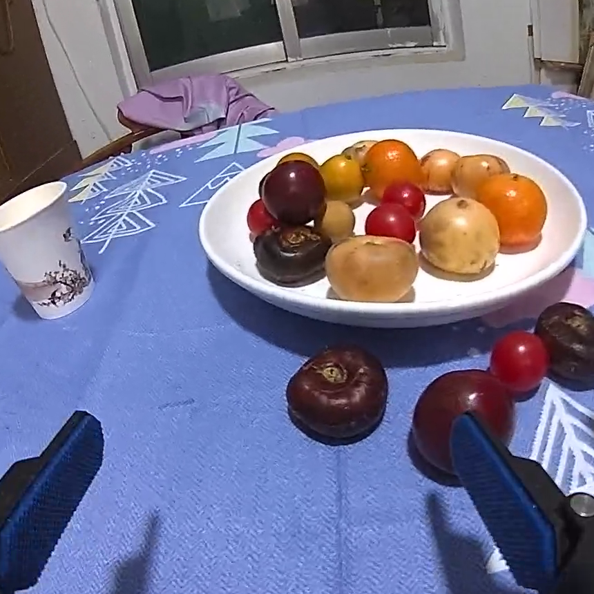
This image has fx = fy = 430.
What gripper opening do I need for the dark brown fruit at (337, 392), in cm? 4.1 cm
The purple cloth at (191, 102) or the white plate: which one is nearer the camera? The white plate
